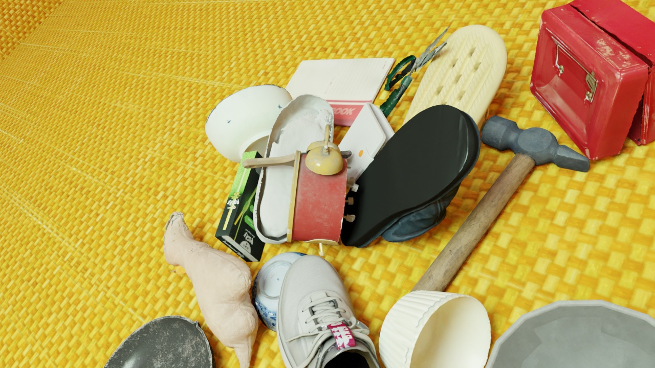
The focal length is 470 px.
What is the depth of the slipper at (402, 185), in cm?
55.2
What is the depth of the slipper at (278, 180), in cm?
70.6
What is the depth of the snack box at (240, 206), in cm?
70.9
